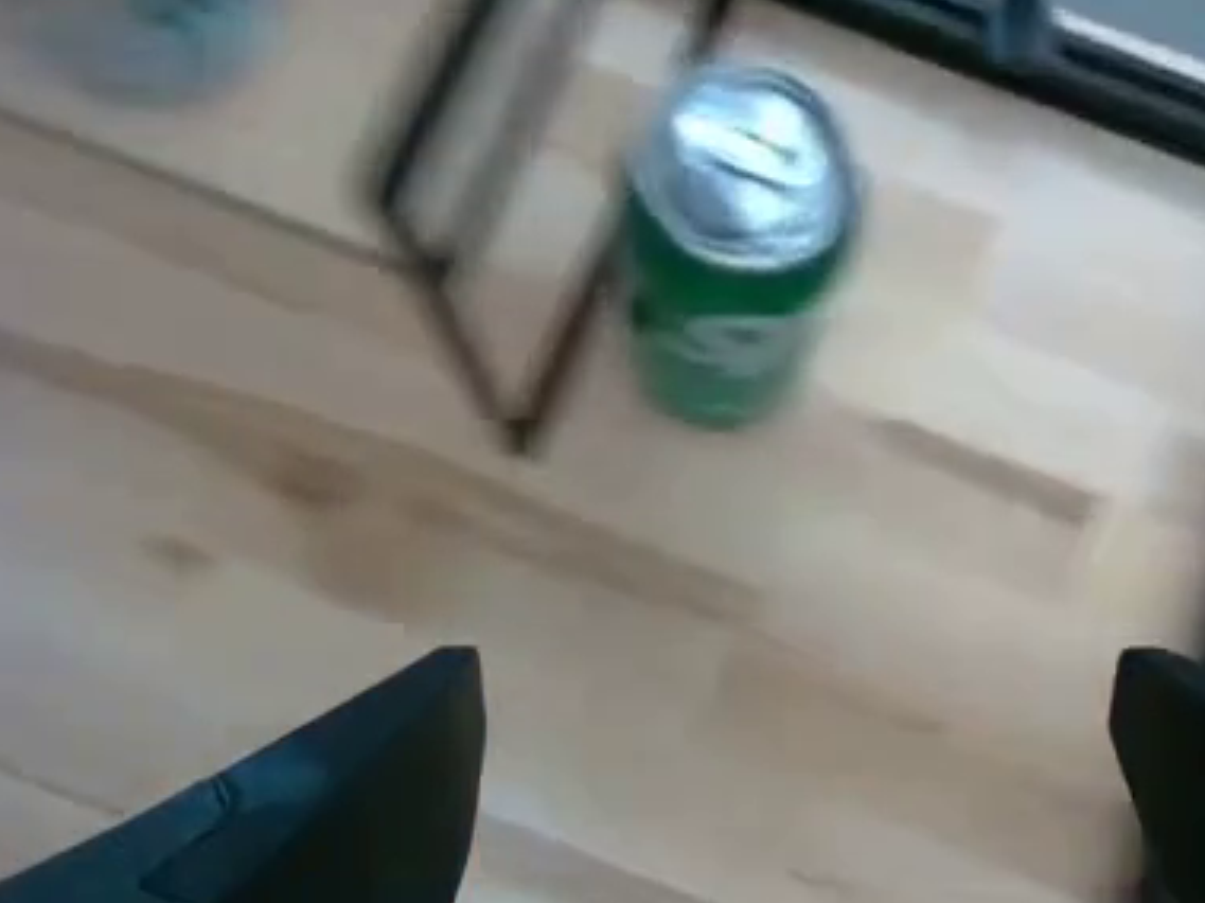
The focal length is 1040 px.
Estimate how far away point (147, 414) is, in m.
0.35
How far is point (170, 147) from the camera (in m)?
0.37
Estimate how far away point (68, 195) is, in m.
0.37
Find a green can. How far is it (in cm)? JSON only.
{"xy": [745, 198], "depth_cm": 24.2}
